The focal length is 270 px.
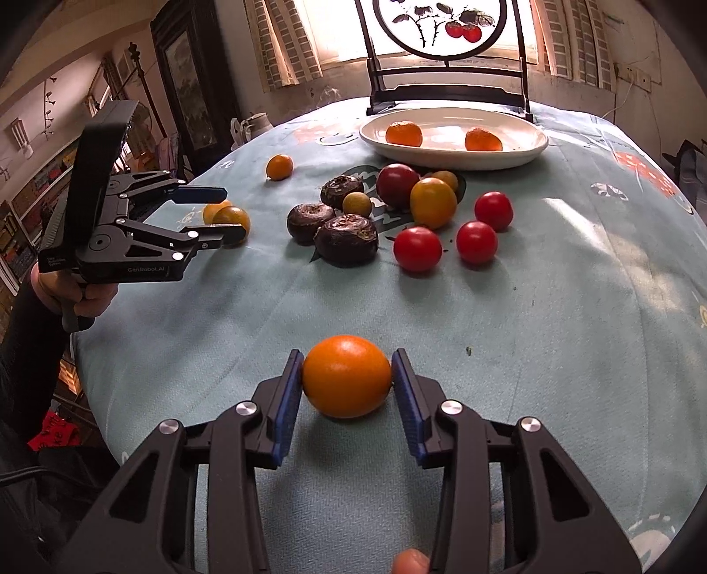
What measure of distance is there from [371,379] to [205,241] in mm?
159

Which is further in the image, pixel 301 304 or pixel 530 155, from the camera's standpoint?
pixel 530 155

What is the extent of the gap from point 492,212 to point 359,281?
0.111m

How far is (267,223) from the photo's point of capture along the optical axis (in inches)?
10.37

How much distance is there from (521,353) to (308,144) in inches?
17.50

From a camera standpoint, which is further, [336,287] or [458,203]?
[458,203]

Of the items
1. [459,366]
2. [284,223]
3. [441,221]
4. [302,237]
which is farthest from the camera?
[284,223]

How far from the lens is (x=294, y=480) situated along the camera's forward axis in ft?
0.308

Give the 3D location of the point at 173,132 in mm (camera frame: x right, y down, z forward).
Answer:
(-1325, -1172, 1473)

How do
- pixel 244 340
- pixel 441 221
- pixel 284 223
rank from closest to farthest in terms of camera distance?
pixel 244 340, pixel 441 221, pixel 284 223

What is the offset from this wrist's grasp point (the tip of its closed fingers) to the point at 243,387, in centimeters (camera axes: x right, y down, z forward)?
(-6.1, 2.0, 0.8)

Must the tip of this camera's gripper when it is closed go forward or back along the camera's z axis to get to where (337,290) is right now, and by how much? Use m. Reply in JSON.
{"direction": "forward", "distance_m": 0.047}

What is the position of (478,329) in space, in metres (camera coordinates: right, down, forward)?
(0.069, 0.022, 0.134)

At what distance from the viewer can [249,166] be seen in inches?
16.02

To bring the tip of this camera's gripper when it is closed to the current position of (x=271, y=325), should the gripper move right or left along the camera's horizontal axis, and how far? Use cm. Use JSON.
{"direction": "left", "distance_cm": 5.2}

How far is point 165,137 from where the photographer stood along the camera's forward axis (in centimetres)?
154.0

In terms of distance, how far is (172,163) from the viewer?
1.504 metres

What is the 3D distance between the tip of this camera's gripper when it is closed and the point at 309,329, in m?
0.041

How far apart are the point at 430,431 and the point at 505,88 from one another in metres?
1.269

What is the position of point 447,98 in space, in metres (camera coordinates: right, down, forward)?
(0.214, -0.418, 0.463)

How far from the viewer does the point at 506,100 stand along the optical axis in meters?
0.401

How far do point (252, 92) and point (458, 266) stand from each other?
1.726 meters

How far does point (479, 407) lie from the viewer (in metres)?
0.104

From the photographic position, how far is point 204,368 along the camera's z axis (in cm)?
15.0

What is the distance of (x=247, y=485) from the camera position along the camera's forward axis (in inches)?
1.82

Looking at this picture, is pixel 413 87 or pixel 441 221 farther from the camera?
pixel 413 87

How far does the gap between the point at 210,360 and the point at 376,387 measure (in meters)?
0.115
